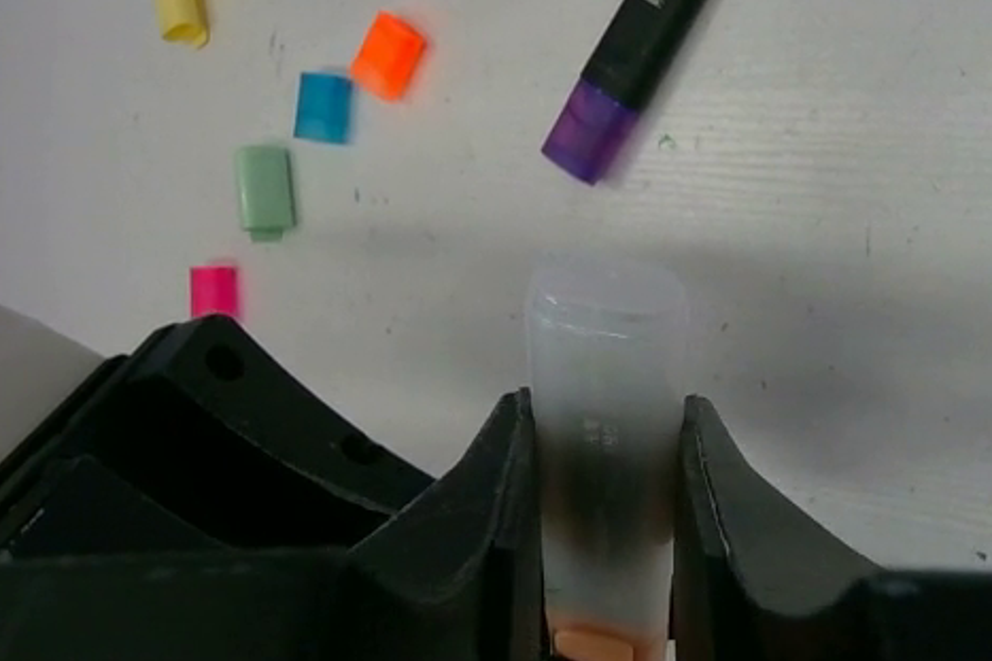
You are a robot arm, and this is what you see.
Query: Let me check the distance from the orange cap located at (606, 649) to the purple cap located at (591, 137). (in mm) No need to be exact. Use a full sentence.
Result: The distance separating the orange cap located at (606, 649) and the purple cap located at (591, 137) is roughly 192 mm.
Query: Let me check the distance from the black highlighter located at (655, 3) to the barrel located at (606, 341). (in mm) No need to be exact. Use a full sentence.
Result: The distance separating the black highlighter located at (655, 3) and the barrel located at (606, 341) is roughly 195 mm.
Query: In terms of distance to the camera, which is greater: the barrel located at (606, 341) or the orange cap located at (606, 649)? Use a full sentence.
Result: Of the barrel located at (606, 341) and the orange cap located at (606, 649), the one with the larger depth is the orange cap.
Query: depth of the purple cap located at (591, 137)
(in mm) No need to be exact. Use a full sentence.
Result: From where the picture was taken, the purple cap located at (591, 137) is about 299 mm away.
Query: What width must the gripper clear to close on the purple cap located at (591, 137), in mm? No need to be exact. Use a full sentence.
Result: The real-world width of the purple cap located at (591, 137) is close to 25 mm.
Query: what depth is the black highlighter located at (655, 3) at
(in mm) No need to be exact. Use a full sentence.
Result: The depth of the black highlighter located at (655, 3) is 287 mm.
